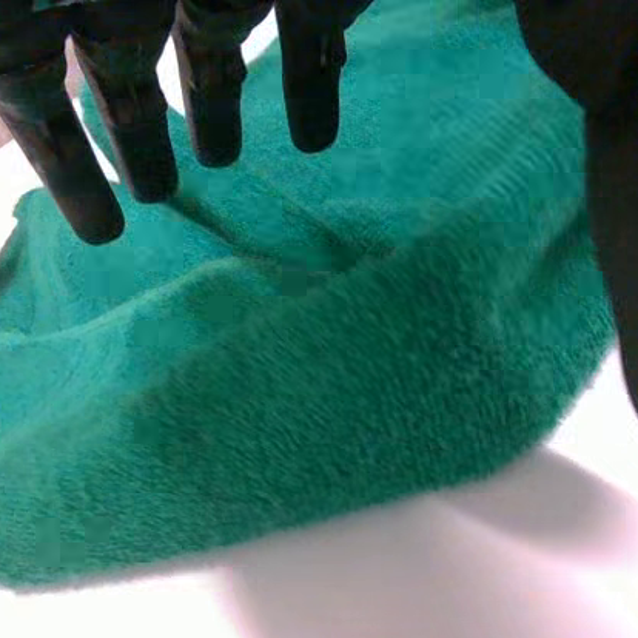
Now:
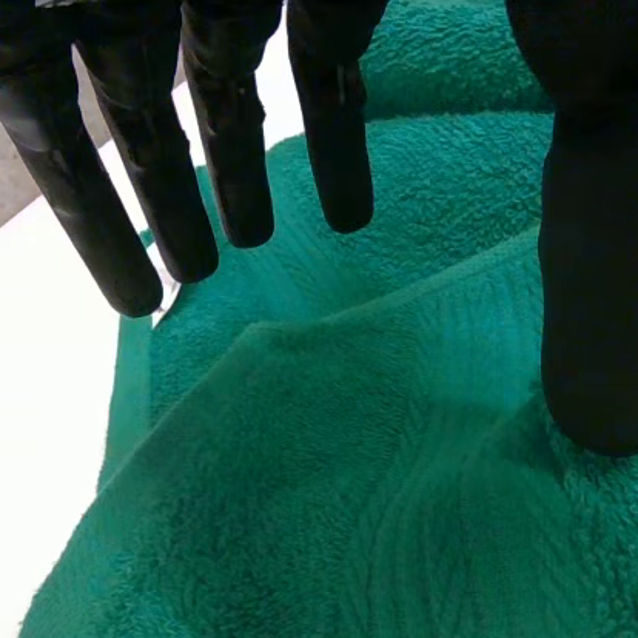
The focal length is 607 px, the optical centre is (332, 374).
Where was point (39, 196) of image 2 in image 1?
out of view
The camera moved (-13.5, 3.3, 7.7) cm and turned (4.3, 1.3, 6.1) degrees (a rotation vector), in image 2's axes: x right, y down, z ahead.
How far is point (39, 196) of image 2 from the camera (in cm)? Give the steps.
In image 1: out of view, so can't triangulate
Estimated depth ~ 56.8 cm
